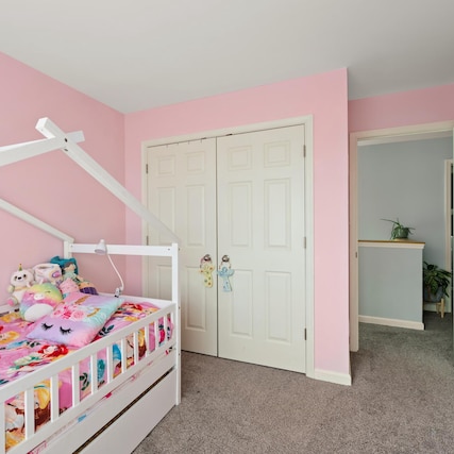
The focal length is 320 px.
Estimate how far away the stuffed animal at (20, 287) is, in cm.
207.0
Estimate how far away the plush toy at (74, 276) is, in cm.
226.8
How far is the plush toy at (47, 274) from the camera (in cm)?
217.8
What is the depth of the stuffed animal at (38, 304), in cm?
192.0
